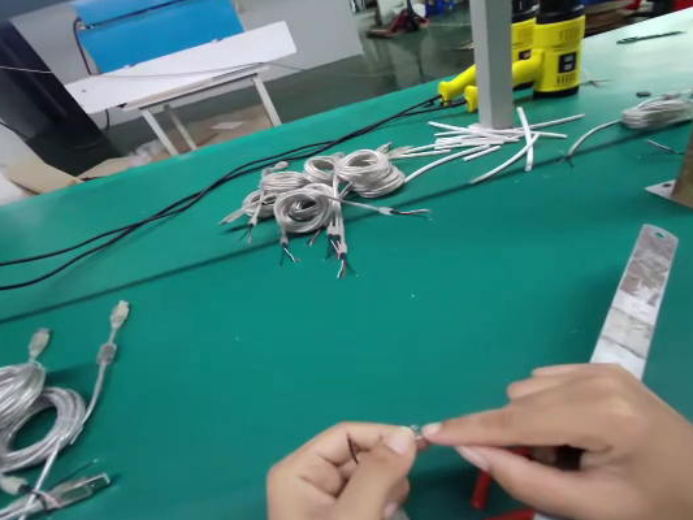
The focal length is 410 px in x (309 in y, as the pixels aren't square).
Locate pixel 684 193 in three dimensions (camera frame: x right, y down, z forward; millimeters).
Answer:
(341, -94, 442)

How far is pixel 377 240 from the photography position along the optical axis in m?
0.49

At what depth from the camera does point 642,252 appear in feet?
1.07

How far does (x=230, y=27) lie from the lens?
1.97 m

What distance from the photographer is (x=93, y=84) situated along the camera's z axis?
2.08 meters

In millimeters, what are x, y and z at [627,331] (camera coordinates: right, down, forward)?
(166, 52, 274)

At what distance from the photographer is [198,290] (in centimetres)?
49.2

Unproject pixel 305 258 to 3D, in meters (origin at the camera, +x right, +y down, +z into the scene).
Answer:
(-0.053, -0.006, 0.503)

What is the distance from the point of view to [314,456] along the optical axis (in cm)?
21.2

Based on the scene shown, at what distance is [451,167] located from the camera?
0.61m

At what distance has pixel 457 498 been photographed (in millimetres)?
290

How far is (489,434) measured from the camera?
0.664 feet
